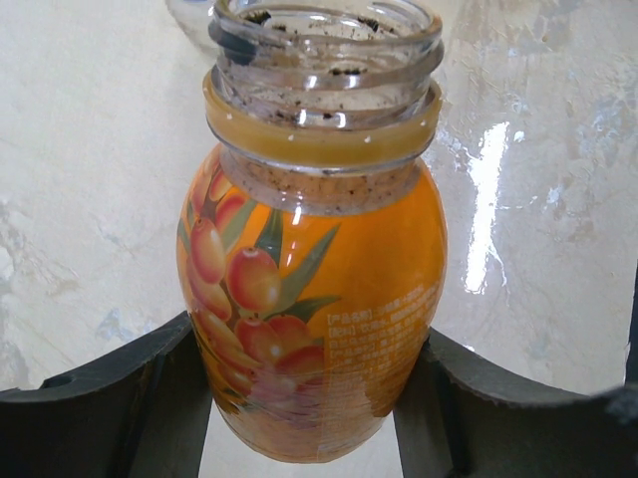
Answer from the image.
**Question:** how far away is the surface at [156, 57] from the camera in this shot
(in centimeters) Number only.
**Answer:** 38.3

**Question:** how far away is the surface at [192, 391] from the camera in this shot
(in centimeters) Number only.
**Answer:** 11.0

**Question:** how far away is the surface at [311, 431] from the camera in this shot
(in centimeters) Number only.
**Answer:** 9.4

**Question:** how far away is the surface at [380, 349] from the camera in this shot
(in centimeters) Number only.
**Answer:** 7.6

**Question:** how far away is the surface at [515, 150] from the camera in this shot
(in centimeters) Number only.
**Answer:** 33.9

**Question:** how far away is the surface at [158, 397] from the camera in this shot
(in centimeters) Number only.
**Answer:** 8.7

